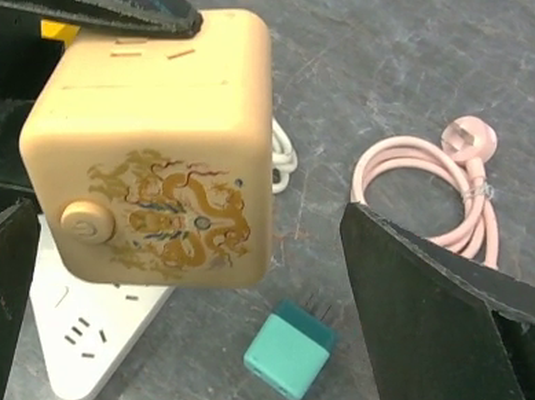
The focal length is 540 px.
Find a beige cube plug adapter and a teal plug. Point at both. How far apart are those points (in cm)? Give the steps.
Beige cube plug adapter: at (146, 142), depth ≈ 11.3 cm
Teal plug: at (292, 345), depth ≈ 31.7 cm
Offset in the image plane ≈ 13.6 cm
Depth offset = 31.7 - 11.3 = 20.4 cm
Straight-line distance = √(offset in the image plane² + depth offset²) = √(13.6² + 20.4²) = 24.5 cm
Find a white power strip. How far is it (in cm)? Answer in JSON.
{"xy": [91, 323], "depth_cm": 32.2}
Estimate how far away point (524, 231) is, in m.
0.376
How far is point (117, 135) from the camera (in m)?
0.113
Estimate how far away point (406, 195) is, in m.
0.397
